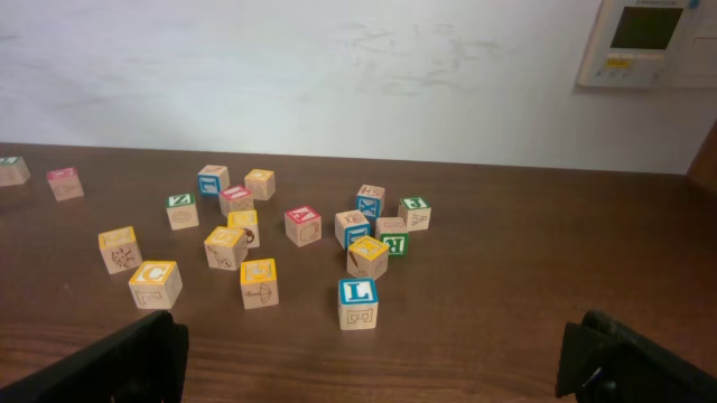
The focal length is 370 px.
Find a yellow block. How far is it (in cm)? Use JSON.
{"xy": [258, 269], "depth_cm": 32.8}
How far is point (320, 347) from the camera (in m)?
0.29
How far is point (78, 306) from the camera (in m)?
0.32
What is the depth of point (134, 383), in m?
0.07
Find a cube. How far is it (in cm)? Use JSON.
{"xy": [356, 289], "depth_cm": 31.0}
